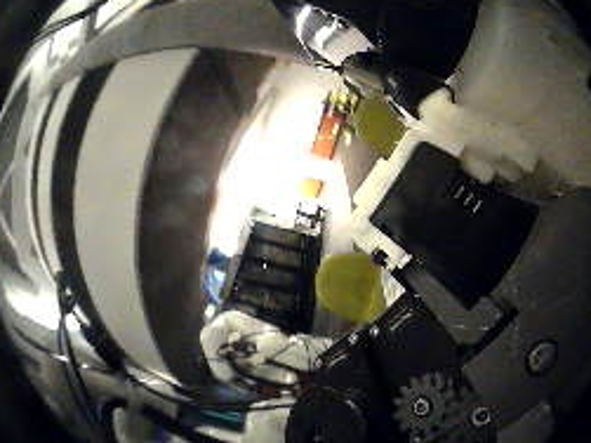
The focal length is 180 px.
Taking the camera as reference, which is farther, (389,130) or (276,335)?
(389,130)

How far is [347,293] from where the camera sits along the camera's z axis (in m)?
1.131

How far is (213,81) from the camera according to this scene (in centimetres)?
158.2

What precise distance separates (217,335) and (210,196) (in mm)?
2733

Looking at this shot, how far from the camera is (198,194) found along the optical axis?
241.1 cm

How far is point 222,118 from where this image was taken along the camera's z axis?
216.7 centimetres

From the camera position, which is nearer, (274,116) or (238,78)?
(238,78)

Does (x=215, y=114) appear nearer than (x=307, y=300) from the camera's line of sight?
Yes

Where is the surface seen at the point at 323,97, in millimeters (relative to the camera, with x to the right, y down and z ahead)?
(716, -3369, 4223)

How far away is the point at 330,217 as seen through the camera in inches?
163.94

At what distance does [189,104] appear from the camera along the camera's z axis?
1.467 metres

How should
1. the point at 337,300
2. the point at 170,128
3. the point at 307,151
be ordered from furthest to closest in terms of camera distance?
the point at 307,151 > the point at 170,128 > the point at 337,300

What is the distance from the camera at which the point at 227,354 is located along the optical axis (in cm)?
44.1

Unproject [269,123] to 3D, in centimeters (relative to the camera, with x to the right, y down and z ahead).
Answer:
(-74.8, -265.7, 451.9)

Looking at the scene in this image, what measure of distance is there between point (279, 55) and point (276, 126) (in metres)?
3.523

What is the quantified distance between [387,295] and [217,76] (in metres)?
2.500

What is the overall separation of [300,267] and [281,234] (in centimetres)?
90.5

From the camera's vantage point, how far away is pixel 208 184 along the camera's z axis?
2.586 meters

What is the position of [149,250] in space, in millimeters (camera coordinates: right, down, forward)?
(-1617, 340, 1669)

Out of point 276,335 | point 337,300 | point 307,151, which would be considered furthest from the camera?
point 307,151

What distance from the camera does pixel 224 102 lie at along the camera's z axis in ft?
6.634

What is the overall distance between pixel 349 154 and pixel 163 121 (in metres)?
3.665

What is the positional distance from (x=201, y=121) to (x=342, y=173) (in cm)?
322.3
